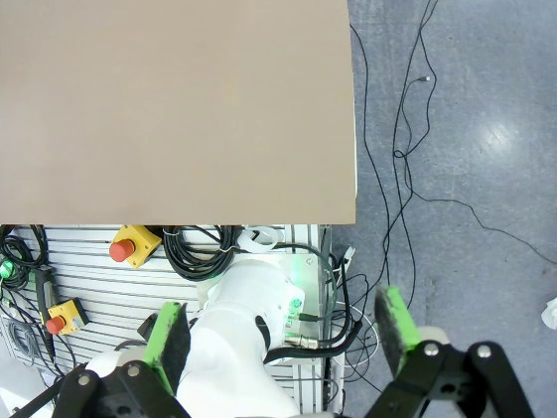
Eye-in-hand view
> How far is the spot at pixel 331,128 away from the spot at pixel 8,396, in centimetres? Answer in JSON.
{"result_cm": 125.7}
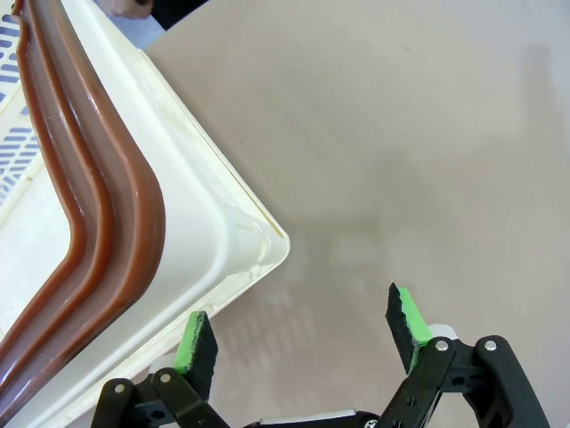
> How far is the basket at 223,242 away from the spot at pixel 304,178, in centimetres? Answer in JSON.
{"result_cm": 18.1}
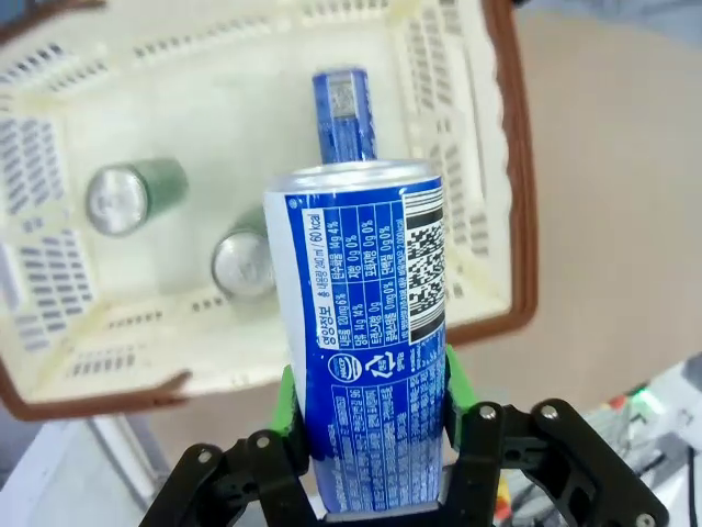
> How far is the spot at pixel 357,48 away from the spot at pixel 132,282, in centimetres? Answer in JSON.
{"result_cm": 34.2}
